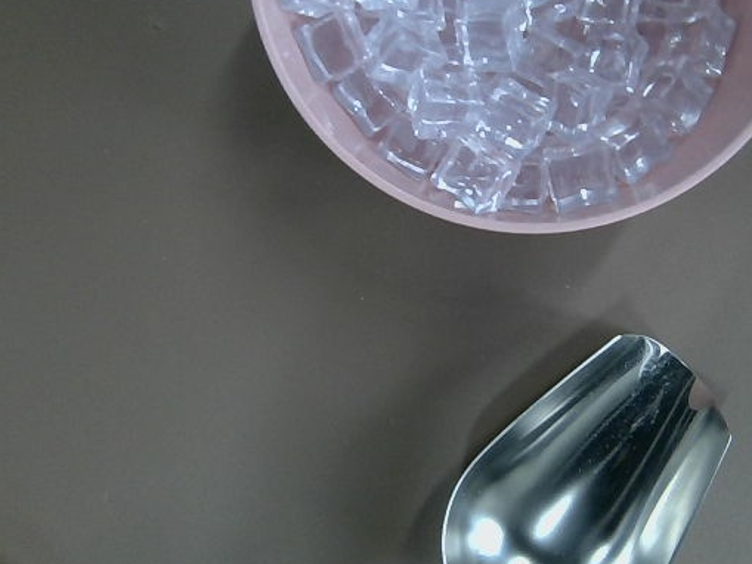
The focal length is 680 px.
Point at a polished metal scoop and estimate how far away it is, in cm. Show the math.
Location: (569, 514)
Edge pixels: (491, 444), (681, 538)
Apparent size = sqrt((681 - 491)**2 + (538 - 444)**2) = 212 px
Real size ~ 9.6 cm
Distance from the camera = focal length * real size / apparent size = 680 * 9.6 / 212 = 30.8 cm
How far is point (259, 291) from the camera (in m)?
0.335
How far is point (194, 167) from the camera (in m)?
0.335
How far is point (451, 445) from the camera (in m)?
0.334
